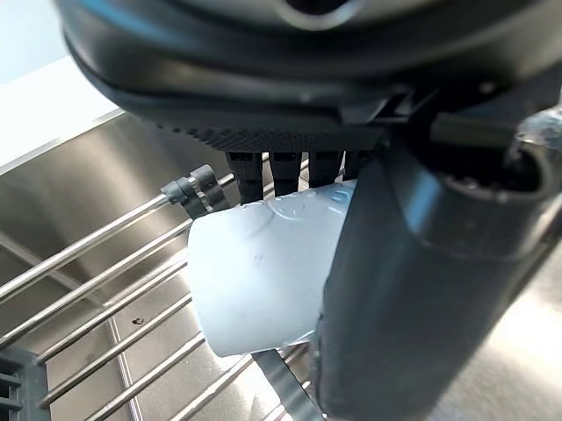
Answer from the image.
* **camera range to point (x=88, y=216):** 285 mm
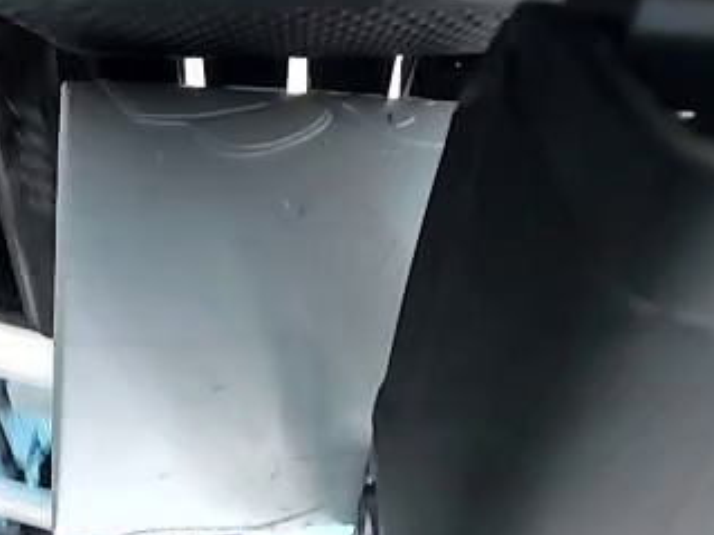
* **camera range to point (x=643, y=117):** 44 mm
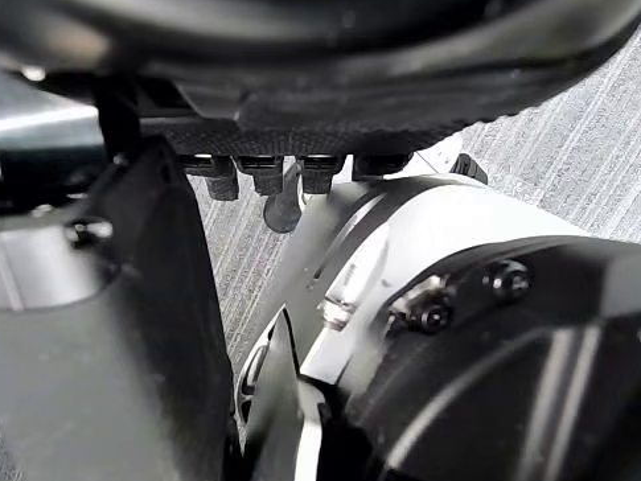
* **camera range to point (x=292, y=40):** 47 mm
